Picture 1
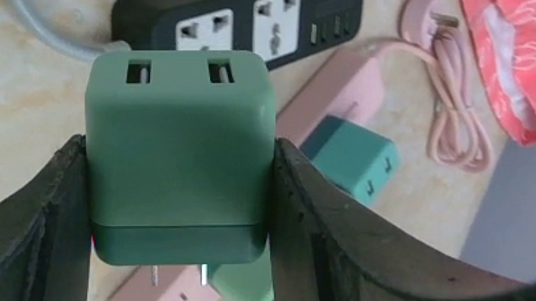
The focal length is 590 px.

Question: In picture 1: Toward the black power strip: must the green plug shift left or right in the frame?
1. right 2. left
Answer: 1

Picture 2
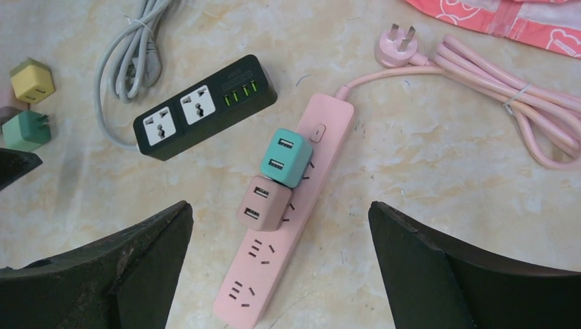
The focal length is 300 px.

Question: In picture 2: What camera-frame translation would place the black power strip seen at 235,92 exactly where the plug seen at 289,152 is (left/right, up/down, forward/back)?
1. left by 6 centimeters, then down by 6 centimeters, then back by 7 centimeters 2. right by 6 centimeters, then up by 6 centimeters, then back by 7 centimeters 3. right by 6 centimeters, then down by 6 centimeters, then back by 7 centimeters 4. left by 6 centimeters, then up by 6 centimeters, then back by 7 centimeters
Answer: 3

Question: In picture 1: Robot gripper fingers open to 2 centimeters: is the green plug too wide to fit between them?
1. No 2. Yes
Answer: 2

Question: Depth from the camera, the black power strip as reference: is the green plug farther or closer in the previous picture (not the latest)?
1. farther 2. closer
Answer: 2

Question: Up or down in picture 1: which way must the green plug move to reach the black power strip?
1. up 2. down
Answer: 1

